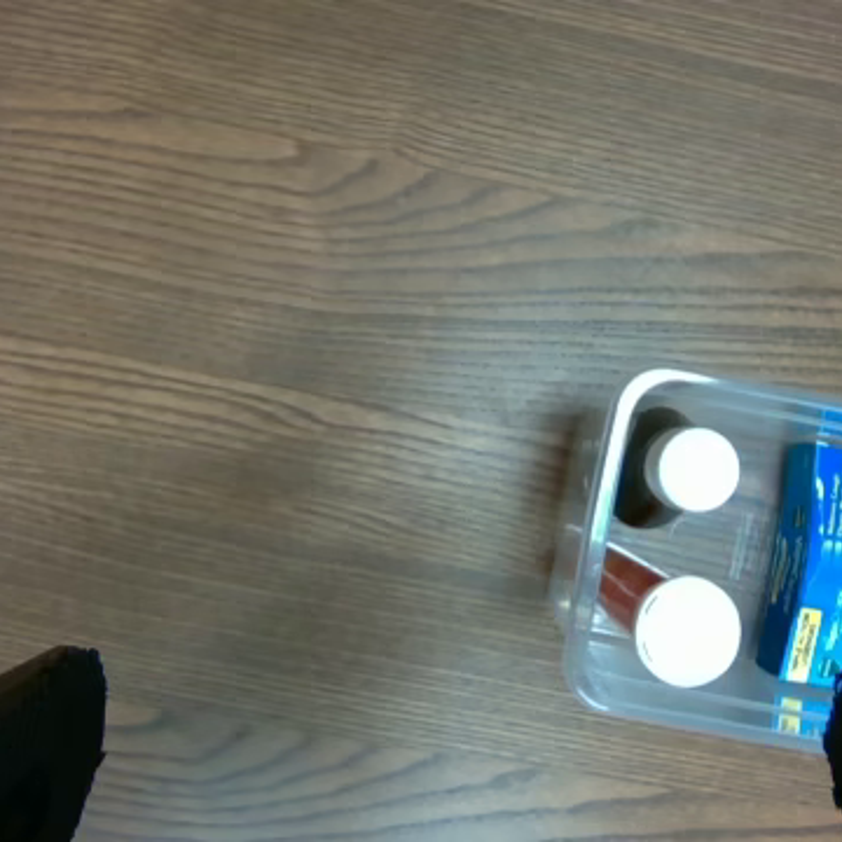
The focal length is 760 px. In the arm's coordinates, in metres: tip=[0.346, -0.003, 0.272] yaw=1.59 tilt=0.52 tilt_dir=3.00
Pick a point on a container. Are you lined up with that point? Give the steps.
Container: at (712, 546)
Where the gripper would land: (407, 521)
Error right in the image ≈ 0.155 m
Error up in the image ≈ -0.011 m
Image right, in the arm's axes = (cos(yaw), sin(yaw)) = (cos(1.59), sin(1.59)) = (-0.019, 1.000)
Image up, in the arm's axes = (-sin(yaw), cos(yaw)) = (-1.000, -0.019)
Move = error right × image right + error up × image up = 0.155 × (-0.019, 1.000) + (-0.011) × (-1.000, -0.019) = (0.008, 0.155) m
Goal = tip + move = (0.346, -0.003) + (0.008, 0.155) = (0.354, 0.152) m
Length of the move = √(0.008² + 0.155²) = 0.155 m
Lined up (within 0.02 m)? 0.155 ≥ 0.02, so no
